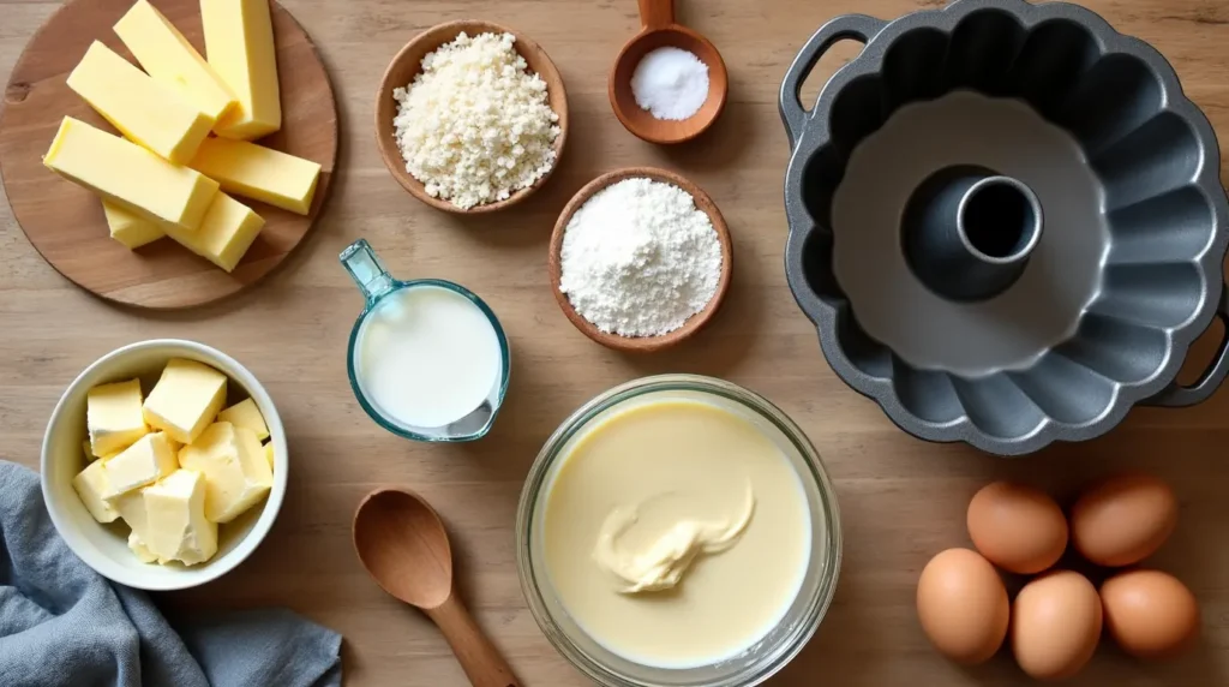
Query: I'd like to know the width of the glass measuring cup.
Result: 7.8cm
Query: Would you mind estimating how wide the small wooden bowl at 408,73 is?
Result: 9.7cm
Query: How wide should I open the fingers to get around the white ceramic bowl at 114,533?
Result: 12.1cm
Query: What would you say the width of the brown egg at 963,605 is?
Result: 4.4cm
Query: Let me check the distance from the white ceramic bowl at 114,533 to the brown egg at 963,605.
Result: 41.8cm
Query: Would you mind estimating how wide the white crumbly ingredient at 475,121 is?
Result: 8.2cm
